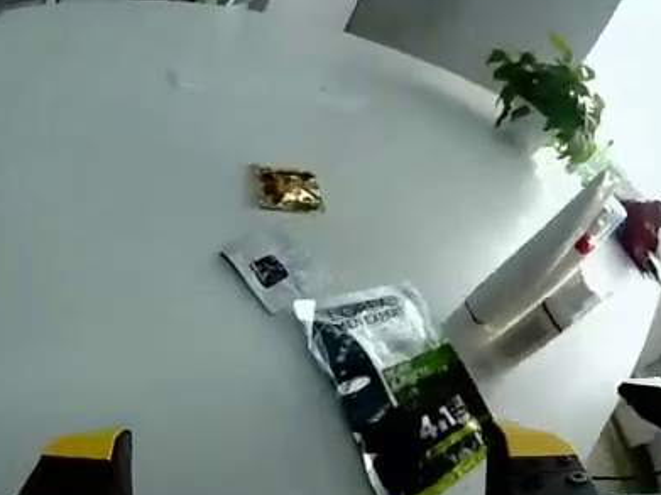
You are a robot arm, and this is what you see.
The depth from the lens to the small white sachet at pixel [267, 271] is 262 mm.
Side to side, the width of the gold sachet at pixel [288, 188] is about 63 mm.
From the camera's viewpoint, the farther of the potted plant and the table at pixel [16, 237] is the potted plant.
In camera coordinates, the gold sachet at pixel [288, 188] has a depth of 331 mm.
